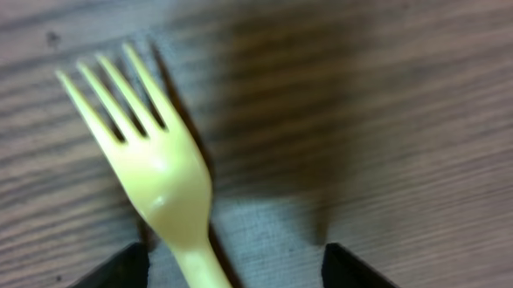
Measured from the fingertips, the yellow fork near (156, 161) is 1.6 inches away.
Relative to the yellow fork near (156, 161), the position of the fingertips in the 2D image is lower.
